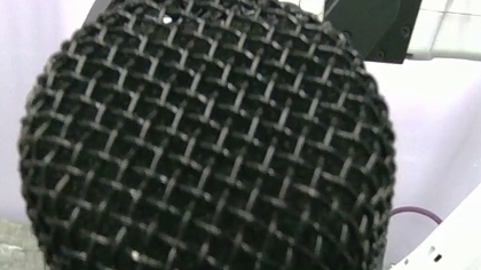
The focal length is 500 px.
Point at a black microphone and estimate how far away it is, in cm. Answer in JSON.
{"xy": [206, 141], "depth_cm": 7.4}
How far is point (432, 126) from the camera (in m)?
0.649
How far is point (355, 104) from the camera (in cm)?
7.8
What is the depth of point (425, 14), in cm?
26.3
